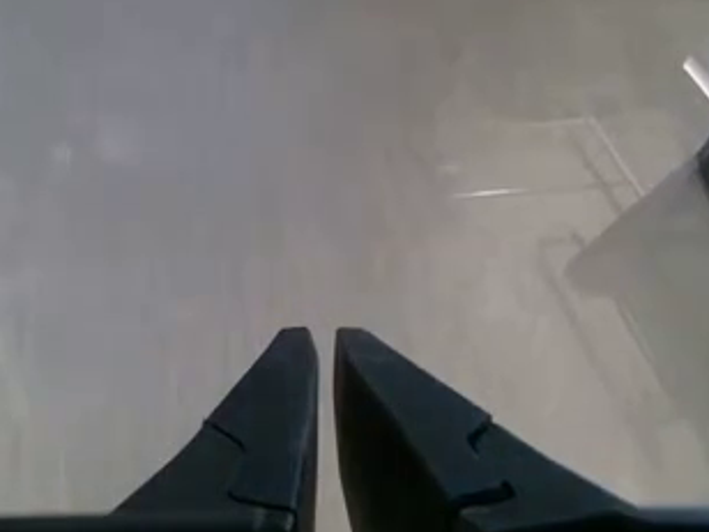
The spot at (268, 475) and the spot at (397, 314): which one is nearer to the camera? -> spot at (268, 475)
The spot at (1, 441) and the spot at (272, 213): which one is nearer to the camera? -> spot at (1, 441)
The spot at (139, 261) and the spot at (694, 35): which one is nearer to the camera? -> spot at (139, 261)
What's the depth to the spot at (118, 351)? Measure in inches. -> 7.4
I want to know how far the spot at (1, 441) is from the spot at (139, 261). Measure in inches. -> 2.4
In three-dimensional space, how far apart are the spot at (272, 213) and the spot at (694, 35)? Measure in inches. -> 9.8
